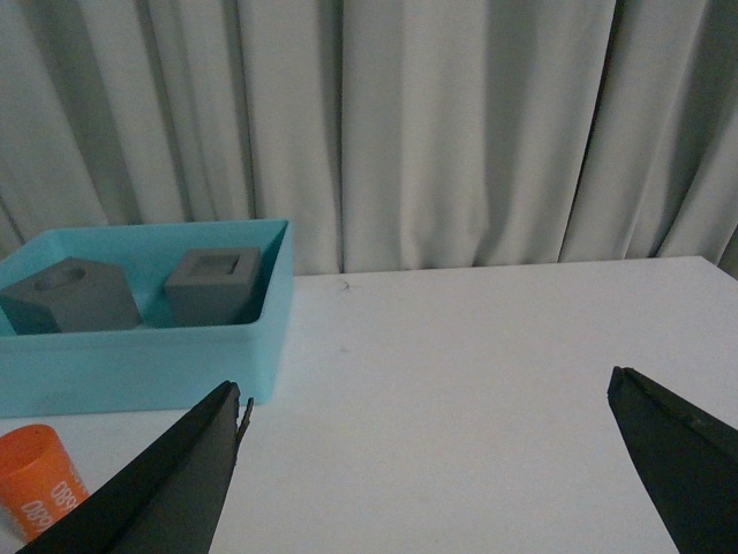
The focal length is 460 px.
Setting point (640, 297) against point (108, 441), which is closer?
point (108, 441)

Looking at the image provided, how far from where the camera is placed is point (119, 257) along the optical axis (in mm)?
617

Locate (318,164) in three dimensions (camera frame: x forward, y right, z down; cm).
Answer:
(59.2, -6.5, -15.2)

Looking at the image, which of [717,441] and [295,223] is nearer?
[717,441]

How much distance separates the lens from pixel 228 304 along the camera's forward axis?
1.669ft

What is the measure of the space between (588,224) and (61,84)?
27.75 inches

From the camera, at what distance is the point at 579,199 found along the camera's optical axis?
637 mm

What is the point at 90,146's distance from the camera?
0.576m

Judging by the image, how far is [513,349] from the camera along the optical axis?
1.729ft

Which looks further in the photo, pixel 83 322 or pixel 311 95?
pixel 311 95

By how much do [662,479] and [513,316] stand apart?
513mm

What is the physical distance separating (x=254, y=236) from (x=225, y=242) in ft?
0.132

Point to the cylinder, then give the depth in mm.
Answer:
(35,491), 314 mm

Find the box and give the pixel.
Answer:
(140, 364)

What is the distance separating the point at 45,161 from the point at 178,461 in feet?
2.109

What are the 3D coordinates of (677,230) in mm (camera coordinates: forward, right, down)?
(665, 450, -76)

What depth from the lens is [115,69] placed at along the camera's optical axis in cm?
50.1

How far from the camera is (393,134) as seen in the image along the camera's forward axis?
0.555 metres

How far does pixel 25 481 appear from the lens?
0.308 m
